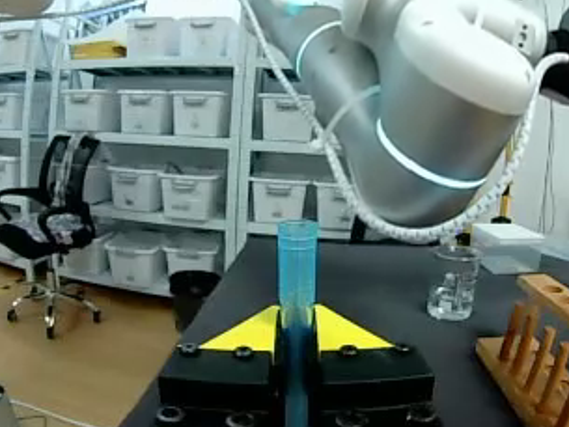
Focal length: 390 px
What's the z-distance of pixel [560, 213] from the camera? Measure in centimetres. Approx. 231.3 cm.
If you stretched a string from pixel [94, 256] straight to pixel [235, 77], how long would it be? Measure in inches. Approx. 51.6 in.
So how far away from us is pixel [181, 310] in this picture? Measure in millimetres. Approx. 1815 mm.
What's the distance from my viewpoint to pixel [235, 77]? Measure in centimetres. Approx. 188.9 cm.
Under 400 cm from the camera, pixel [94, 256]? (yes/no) Yes.
